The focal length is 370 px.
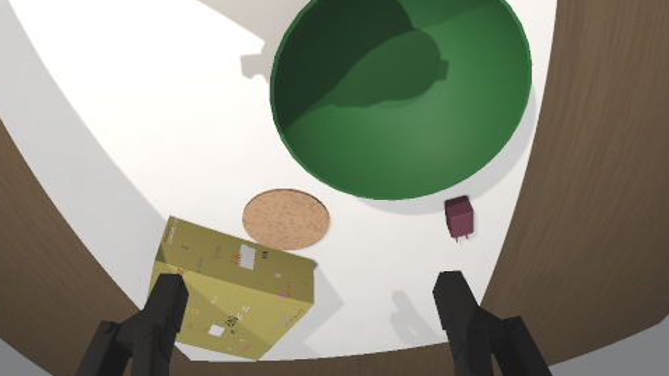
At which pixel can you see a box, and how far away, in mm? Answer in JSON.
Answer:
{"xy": [234, 288], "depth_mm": 380}

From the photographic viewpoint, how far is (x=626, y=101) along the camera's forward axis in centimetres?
133.6

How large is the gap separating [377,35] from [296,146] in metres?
0.107

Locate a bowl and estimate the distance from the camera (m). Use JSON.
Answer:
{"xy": [400, 80], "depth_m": 0.298}

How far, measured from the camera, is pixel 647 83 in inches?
49.91

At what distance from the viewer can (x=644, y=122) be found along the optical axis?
141.8 centimetres

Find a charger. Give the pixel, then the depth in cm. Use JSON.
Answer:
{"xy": [459, 217], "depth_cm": 38.0}

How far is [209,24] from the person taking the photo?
0.845 feet

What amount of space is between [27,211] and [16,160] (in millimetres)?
398

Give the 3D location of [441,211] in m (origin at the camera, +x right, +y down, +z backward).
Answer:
(0.123, 0.028, -0.414)

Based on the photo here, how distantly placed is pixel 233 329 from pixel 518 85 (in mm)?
425

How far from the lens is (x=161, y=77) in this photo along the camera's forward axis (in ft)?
0.930

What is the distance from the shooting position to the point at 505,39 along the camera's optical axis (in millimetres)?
235

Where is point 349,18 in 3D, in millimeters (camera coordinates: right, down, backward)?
(12, -125, -254)

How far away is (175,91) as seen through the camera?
29.4 cm

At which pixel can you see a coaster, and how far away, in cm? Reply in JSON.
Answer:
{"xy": [286, 220], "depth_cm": 40.2}

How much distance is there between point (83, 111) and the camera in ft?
0.967

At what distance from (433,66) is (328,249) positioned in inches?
9.91
